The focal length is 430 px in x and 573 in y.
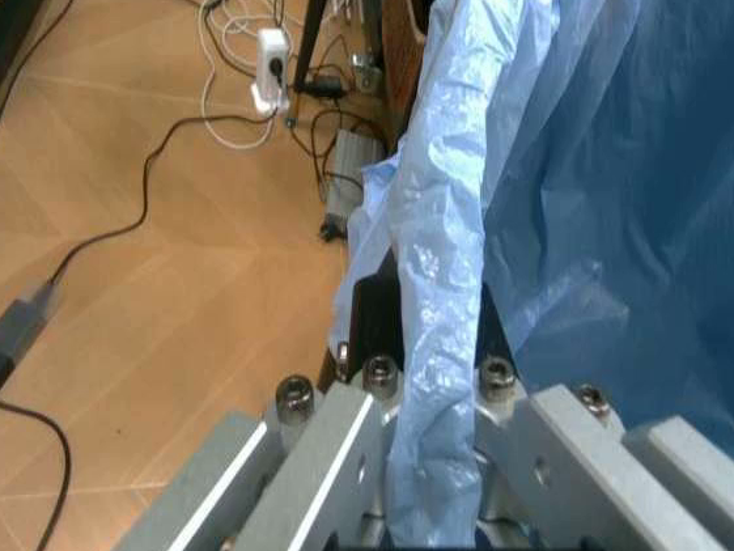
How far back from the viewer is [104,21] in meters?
1.251

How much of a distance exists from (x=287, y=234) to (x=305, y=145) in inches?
10.27

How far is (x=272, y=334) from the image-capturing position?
3.033 ft

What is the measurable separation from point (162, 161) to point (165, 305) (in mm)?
324

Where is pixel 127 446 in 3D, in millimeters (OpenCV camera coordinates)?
(-417, 225, 754)

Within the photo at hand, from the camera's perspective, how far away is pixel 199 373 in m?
0.844

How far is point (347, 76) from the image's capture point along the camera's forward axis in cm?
140.6

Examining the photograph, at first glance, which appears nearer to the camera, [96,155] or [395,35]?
[96,155]

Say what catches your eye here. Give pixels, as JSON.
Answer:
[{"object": "blue bag", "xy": [440, 304]}]

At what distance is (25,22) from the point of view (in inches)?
43.72

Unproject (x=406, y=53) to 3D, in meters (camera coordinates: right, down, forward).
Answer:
(0.105, -0.433, 1.094)

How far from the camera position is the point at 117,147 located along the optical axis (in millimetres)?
1050

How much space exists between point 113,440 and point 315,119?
829mm

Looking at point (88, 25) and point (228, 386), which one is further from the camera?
point (88, 25)

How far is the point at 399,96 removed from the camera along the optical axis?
3.727 ft

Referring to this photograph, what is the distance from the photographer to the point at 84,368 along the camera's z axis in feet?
2.612

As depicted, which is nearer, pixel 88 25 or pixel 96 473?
pixel 96 473

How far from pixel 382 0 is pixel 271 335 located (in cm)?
98.2
